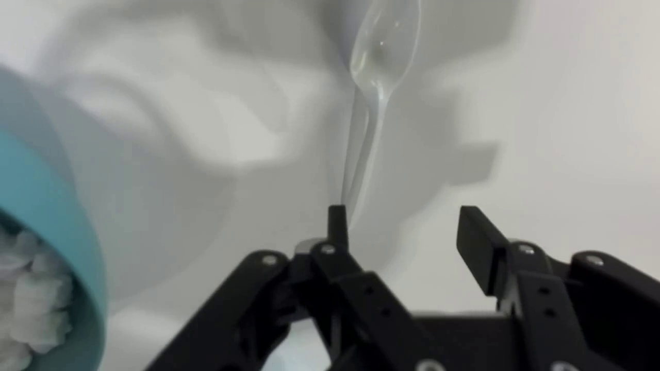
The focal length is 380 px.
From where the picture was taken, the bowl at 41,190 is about 13 cm away.
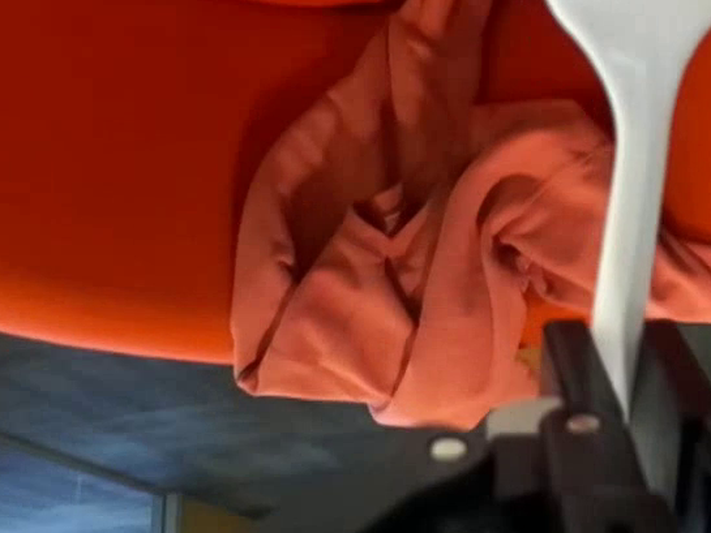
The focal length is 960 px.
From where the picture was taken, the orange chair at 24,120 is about 81 cm away.
